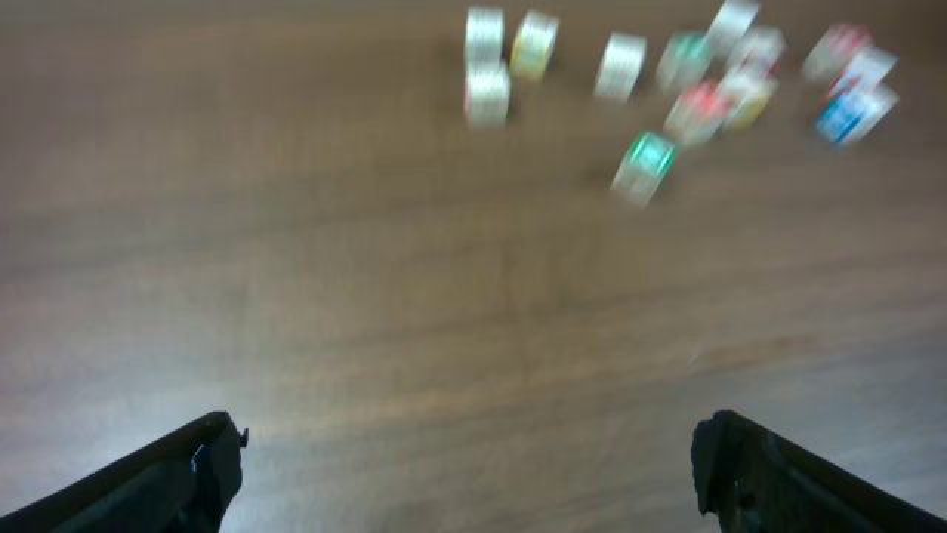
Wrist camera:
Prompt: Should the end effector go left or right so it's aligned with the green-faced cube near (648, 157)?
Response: Right.

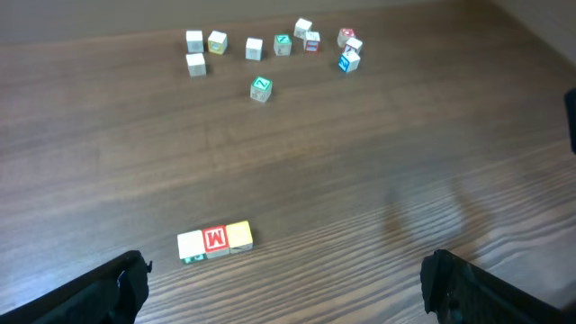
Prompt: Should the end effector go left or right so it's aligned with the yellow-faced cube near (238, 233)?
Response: Left.

